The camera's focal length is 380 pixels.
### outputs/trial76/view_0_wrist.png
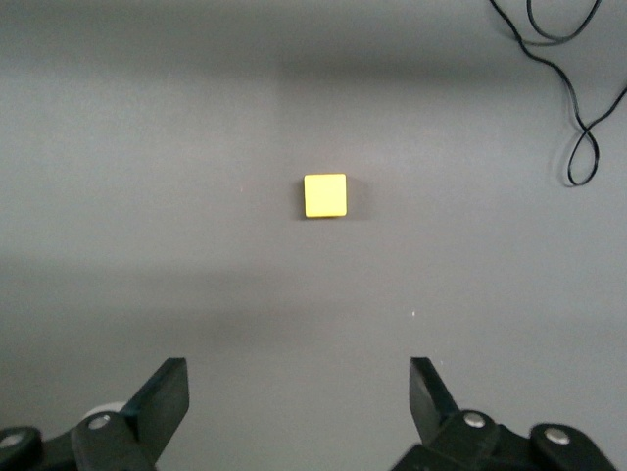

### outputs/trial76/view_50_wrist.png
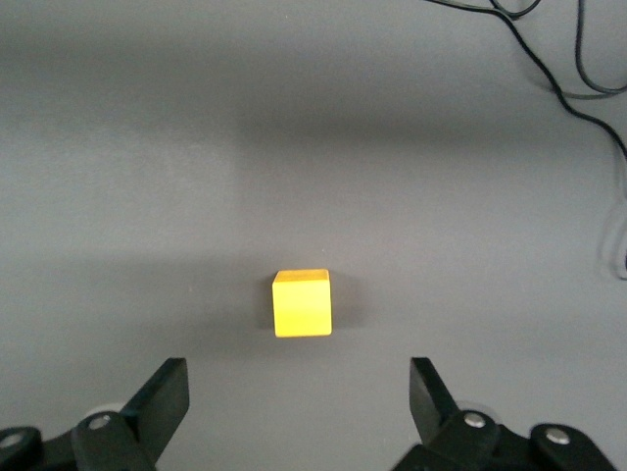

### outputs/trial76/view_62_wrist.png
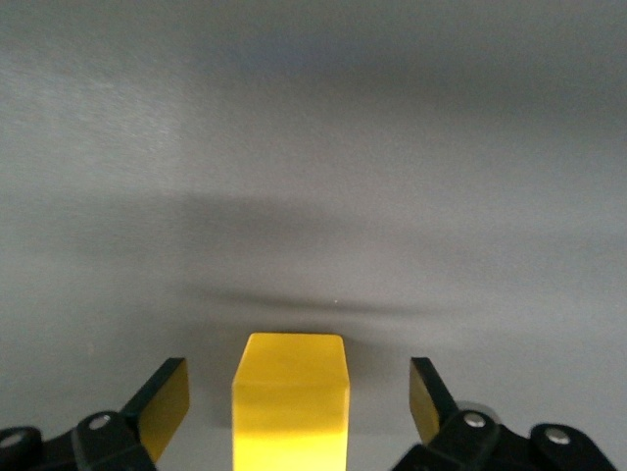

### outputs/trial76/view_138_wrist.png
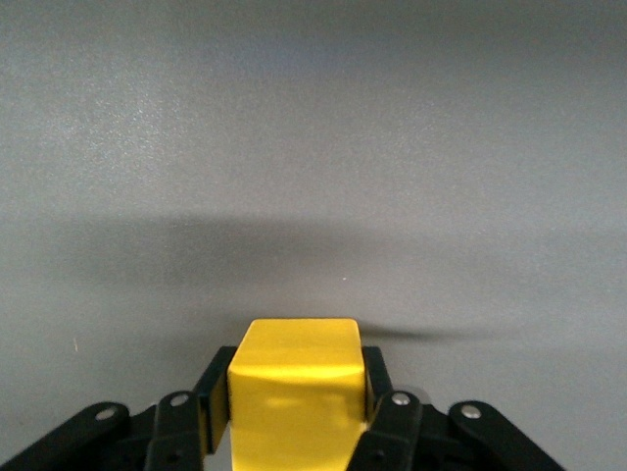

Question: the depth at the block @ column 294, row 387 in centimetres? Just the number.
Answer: 13.1

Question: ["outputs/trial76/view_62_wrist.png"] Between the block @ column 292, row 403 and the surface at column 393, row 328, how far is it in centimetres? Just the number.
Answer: 7.4

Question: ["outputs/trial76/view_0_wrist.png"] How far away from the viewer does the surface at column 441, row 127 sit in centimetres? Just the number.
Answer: 49.5

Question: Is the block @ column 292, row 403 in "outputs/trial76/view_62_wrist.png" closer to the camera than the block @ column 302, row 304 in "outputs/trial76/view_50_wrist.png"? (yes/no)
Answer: Yes

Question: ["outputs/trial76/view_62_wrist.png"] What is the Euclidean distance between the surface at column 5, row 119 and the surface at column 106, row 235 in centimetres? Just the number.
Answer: 7.1

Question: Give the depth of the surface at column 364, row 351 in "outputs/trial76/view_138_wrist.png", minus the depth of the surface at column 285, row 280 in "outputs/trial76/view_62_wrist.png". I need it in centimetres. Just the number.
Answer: -4.6

